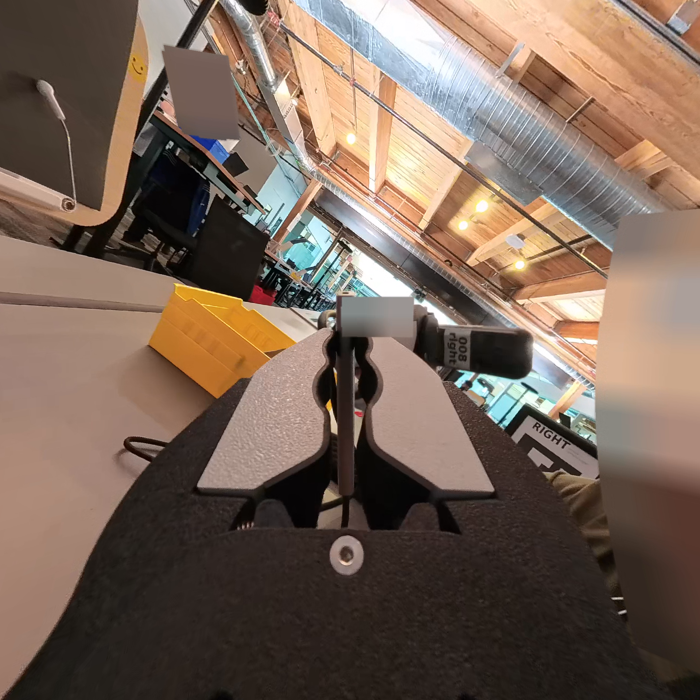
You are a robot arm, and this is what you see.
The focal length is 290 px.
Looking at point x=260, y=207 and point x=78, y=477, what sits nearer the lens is point x=78, y=477.
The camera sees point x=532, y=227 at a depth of 3.68 meters.
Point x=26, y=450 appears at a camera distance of 0.21 meters.
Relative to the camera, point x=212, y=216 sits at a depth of 1.33 meters.
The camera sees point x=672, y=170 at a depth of 2.43 meters.
